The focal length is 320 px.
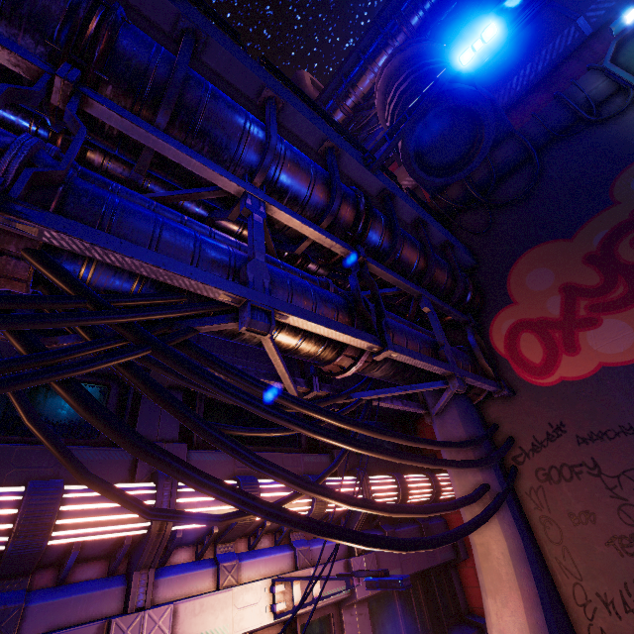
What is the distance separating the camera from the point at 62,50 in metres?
3.70

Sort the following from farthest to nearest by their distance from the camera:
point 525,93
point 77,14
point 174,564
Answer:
1. point 525,93
2. point 174,564
3. point 77,14

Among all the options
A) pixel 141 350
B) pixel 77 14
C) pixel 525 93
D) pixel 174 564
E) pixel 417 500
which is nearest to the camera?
pixel 141 350

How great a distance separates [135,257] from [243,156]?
2.97 metres

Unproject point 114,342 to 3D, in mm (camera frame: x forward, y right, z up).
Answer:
(3236, -2068, -258)

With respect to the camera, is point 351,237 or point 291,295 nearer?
point 291,295

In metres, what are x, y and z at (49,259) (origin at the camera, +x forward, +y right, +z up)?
(3.06, -2.58, 0.56)

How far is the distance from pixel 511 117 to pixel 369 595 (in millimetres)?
18013

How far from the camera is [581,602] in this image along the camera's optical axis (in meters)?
6.87

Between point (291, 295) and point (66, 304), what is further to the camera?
point (291, 295)

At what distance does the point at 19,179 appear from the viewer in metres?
2.70

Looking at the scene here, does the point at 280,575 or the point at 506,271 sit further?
the point at 506,271

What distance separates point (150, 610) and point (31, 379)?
4614 mm

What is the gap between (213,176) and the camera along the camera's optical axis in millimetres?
4727

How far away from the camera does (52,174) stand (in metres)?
2.99

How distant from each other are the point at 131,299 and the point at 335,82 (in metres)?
38.4

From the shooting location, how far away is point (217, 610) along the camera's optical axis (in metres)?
5.49

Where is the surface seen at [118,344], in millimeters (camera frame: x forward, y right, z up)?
(3273, -2051, -281)

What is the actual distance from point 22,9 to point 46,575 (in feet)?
24.2

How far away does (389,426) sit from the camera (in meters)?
12.5

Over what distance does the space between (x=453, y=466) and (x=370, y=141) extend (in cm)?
3615

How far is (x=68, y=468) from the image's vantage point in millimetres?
3354

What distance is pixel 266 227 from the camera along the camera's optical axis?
5961mm
